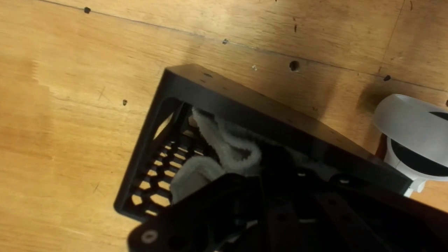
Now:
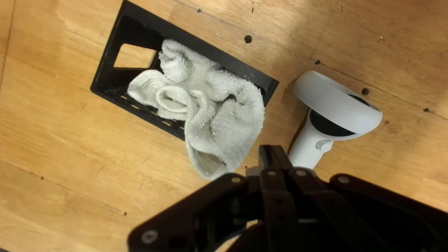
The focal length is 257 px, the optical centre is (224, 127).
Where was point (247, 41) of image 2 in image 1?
[293, 68]
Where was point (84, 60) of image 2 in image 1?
[84, 131]
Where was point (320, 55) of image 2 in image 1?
[389, 69]
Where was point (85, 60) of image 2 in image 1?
[86, 130]
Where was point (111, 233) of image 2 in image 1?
out of view
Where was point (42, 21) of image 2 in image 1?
[19, 93]
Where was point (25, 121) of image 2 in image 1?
[25, 219]
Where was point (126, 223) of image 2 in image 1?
out of view
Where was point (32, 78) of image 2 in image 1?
[22, 166]
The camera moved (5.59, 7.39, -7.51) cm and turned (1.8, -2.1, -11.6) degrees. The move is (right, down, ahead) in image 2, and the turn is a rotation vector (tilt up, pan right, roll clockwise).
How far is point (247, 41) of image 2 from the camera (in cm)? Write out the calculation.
In image 1: (293, 68)
Lens distortion: small
With the camera's turn undone = (293, 68) rotated by (-1.8, 2.1, 11.6) degrees = (312, 92)
Disparity in x = 312 - 247 = 65 px
Pixels from centre = 312 - 224 = 88 px
Depth = (focal length * move right - pixels from centre * move ahead) / disparity = (257 * 5.59 - 88 * (-7.51)) / 65 = (1436.63 - (-660.88)) / 65 = 2097.51 / 65 = 32.3 cm
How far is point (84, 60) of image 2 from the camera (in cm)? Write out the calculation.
In image 1: (84, 131)
Lens distortion: small
With the camera's turn undone = (84, 131) rotated by (-1.8, 2.1, 11.6) degrees = (97, 112)
Disparity in y = 112 - 60 = 52 px
Pixels from centre = 112 - 127 = -15 px
Depth = (focal length * move down - pixels from centre * move ahead) / disparity = (257 * 7.39 - (-15) * (-7.51)) / 52 = (1899.23 - 112.65) / 52 = 1786.58 / 52 = 34.4 cm
